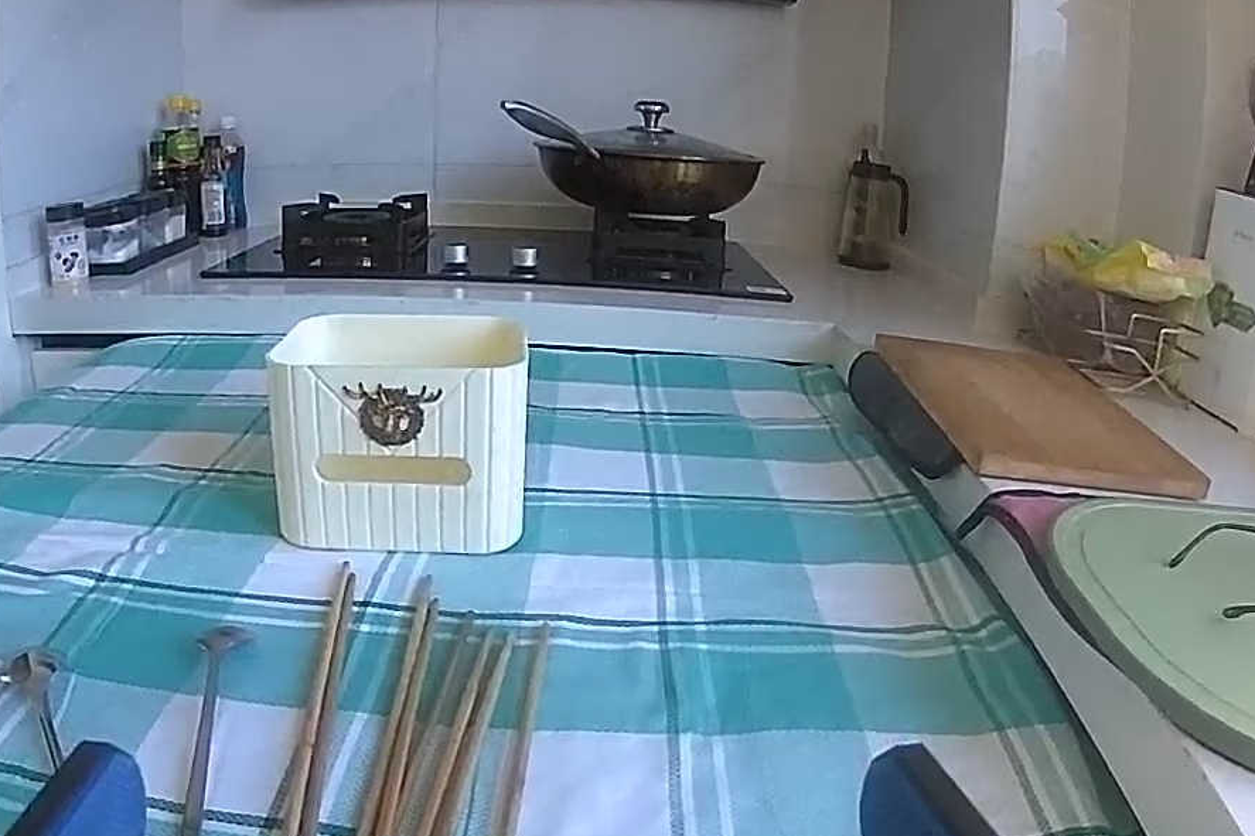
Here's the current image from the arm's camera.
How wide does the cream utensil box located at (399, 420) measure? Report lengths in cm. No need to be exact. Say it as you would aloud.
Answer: Sixteen centimetres
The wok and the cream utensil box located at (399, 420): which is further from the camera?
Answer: The wok
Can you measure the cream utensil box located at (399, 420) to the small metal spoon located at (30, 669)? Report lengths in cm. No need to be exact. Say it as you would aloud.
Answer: Twenty-six centimetres
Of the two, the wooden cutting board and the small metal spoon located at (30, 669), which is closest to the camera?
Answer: The small metal spoon
